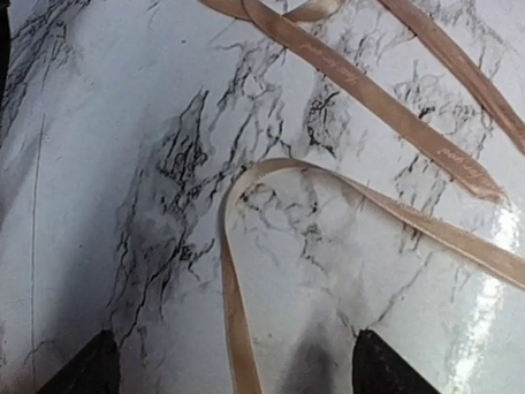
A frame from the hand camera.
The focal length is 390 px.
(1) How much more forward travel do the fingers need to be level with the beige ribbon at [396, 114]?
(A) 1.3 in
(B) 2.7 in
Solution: B
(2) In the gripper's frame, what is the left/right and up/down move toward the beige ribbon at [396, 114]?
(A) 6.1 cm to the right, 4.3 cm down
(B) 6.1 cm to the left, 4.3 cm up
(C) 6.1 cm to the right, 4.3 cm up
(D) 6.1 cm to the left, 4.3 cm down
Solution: C
